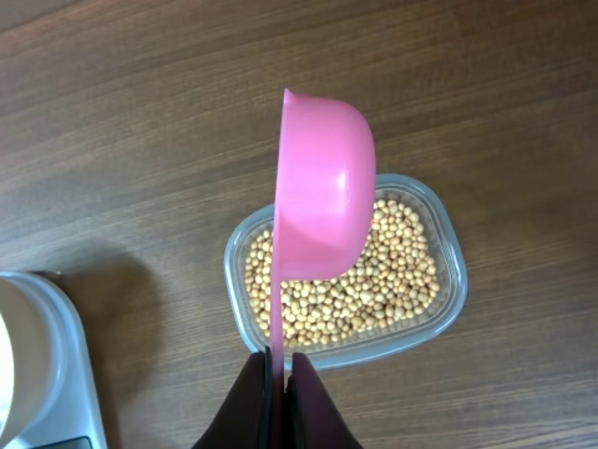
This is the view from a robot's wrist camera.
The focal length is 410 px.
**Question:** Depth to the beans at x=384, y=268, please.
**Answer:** Somewhere near 30.1 cm.

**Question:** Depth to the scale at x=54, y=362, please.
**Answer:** Somewhere near 32.4 cm.

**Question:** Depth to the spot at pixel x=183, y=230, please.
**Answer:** Somewhere near 37.2 cm.

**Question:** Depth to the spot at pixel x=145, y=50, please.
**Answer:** Somewhere near 40.1 cm.

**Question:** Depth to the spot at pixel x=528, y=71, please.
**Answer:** Somewhere near 35.4 cm.

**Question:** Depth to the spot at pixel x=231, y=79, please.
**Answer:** Somewhere near 38.5 cm.

